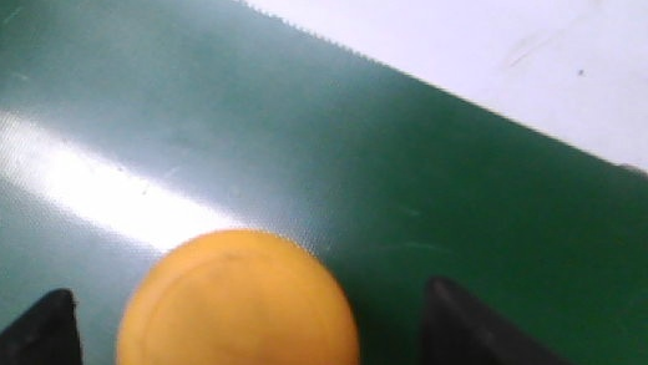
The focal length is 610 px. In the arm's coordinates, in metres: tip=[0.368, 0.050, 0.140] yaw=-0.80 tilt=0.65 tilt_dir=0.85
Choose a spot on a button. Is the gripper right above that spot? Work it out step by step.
Button: pixel (238, 349)
Where the gripper would land: (257, 330)
Error right in the picture ~ -0.003 m
Error up in the picture ~ -0.003 m
Picture right, in the arm's axes = (cos(yaw), sin(yaw)) = (cos(-0.80), sin(-0.80)) = (0.697, -0.717)
Picture up, in the arm's axes = (-sin(yaw), cos(yaw)) = (0.717, 0.697)
Move = error right * picture right + error up * picture up = -0.003 * (0.697, -0.717) + (-0.003) * (0.717, 0.697) = (-0.004, 0.000) m
New position = tip + move = (0.368, 0.050) + (-0.004, 0.000) = (0.364, 0.050) m
Distance to move = sqrt((-0.004)**2 + 0.000**2) = 0.004 m
Lined up (within 0.02 m)? 0.004 < 0.02, so yes
